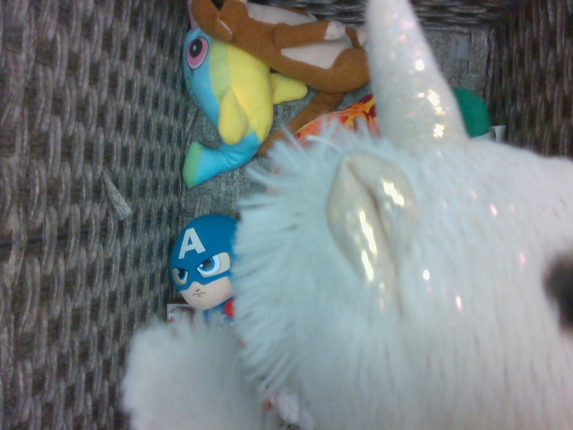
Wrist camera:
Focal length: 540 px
* **measured depth of the surface at 285,82:** 0.413 m
